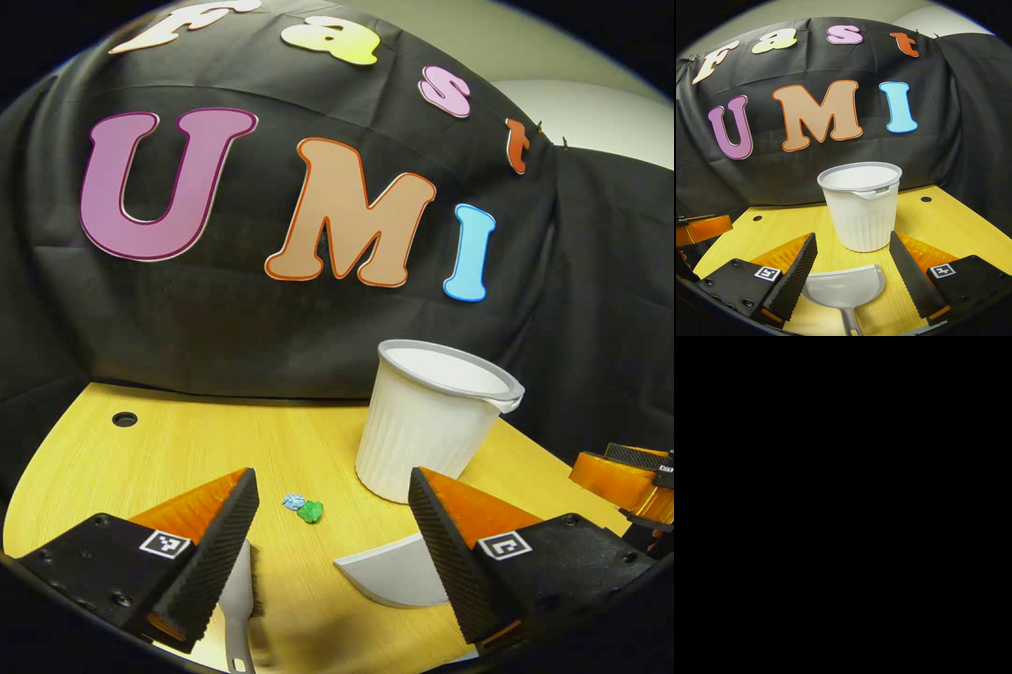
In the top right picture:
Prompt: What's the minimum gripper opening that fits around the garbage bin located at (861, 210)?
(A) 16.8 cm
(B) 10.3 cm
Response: (A) 16.8 cm

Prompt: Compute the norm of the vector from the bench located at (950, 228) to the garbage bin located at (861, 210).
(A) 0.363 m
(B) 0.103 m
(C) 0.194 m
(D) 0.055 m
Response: (A) 0.363 m

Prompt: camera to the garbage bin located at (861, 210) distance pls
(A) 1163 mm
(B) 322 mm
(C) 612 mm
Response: (B) 322 mm

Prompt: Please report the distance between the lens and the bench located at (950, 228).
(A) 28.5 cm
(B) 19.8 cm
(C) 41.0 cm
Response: (C) 41.0 cm

